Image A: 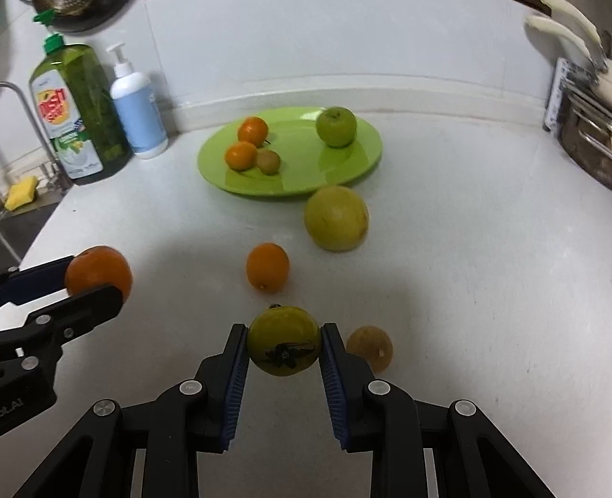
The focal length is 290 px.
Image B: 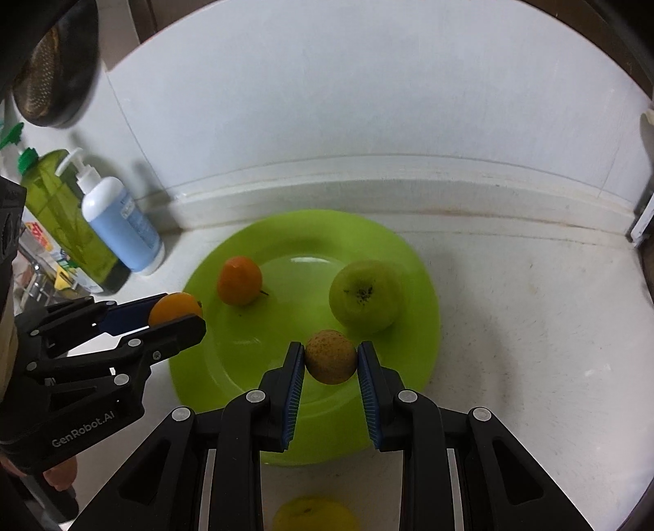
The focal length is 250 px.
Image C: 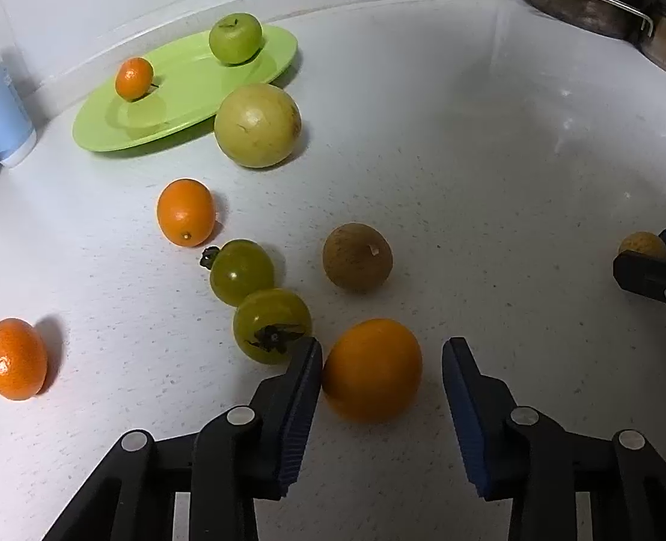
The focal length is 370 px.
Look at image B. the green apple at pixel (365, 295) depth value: 0.152 m
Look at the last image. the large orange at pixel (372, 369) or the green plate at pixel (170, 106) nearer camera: the large orange
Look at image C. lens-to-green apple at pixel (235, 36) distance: 0.267 m
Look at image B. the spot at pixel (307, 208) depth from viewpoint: 0.264 m
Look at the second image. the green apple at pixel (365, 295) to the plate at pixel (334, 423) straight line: 0.084 m
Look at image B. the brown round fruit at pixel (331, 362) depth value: 0.109 m
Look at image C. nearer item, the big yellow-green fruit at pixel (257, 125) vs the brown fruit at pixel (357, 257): the brown fruit
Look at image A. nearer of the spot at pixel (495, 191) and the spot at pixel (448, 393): the spot at pixel (448, 393)
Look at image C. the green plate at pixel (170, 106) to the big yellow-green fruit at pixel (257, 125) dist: 0.149 m
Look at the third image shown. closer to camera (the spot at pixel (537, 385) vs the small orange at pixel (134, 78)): the spot at pixel (537, 385)
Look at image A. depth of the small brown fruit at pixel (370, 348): 0.157 m
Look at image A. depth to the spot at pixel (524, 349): 0.164 m
